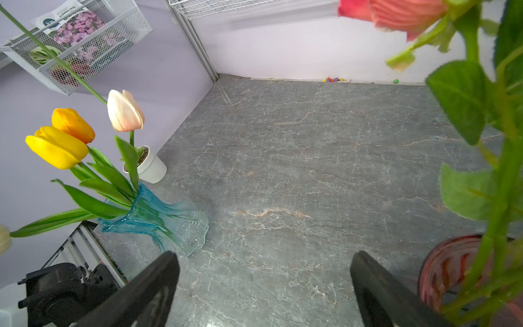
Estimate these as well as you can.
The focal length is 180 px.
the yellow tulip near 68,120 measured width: 2.5 centimeters
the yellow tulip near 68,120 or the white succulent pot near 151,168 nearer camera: The yellow tulip
